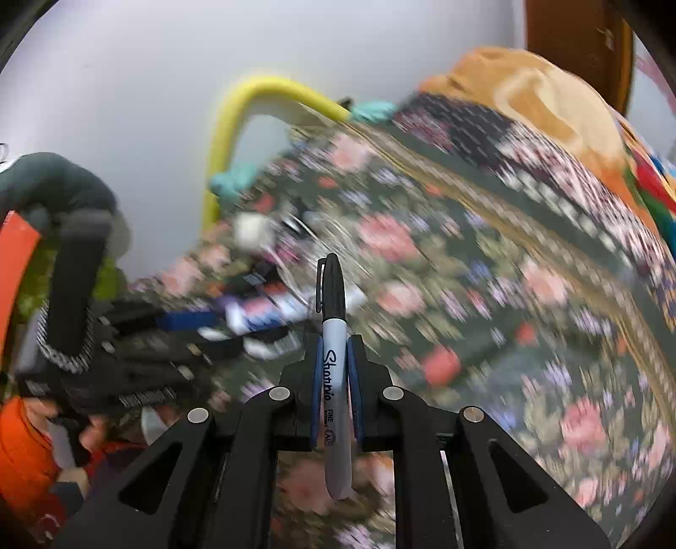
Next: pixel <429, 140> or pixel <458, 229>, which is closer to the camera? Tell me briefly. Pixel <458, 229> is closer.
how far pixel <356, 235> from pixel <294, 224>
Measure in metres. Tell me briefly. I'd say 0.060m.
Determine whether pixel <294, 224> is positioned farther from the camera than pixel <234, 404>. yes
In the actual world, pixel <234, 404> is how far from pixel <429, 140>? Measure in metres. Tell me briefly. They're about 0.363m apart.
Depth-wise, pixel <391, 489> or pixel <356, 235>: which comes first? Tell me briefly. That would be pixel <391, 489>.
